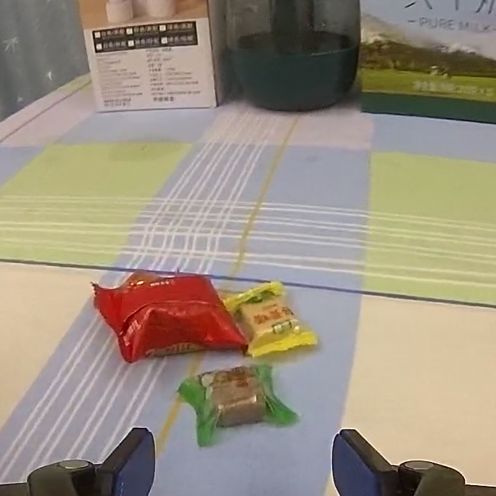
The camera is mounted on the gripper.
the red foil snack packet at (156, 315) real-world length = 2 in
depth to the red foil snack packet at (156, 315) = 9 in
